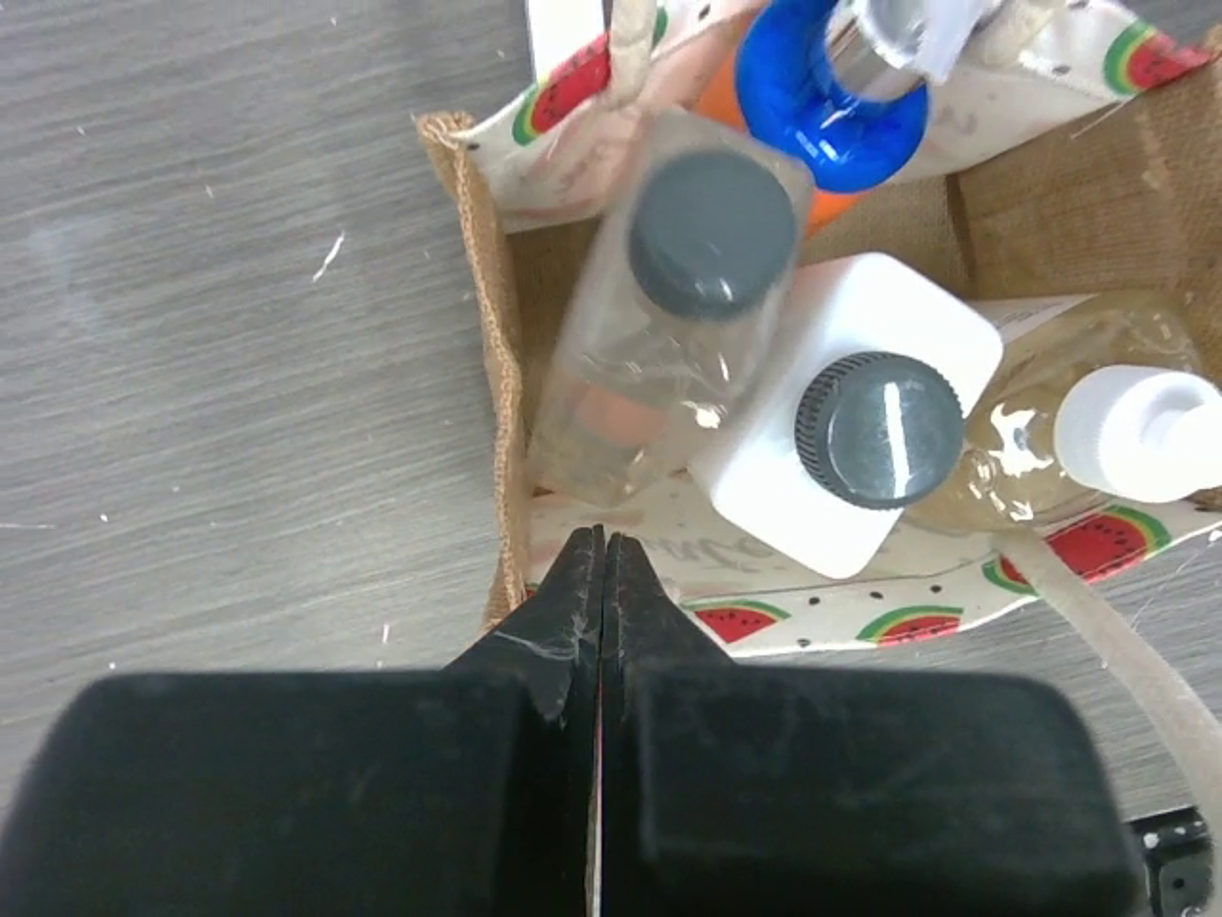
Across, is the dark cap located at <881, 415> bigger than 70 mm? no
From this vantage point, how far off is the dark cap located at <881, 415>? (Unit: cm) About 16.3 cm from the camera.
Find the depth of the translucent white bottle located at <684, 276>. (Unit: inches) Depth: 6.0 in.
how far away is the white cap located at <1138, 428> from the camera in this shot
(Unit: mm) 165 mm.
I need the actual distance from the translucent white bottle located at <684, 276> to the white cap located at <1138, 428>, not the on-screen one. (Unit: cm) The distance is about 10.8 cm.
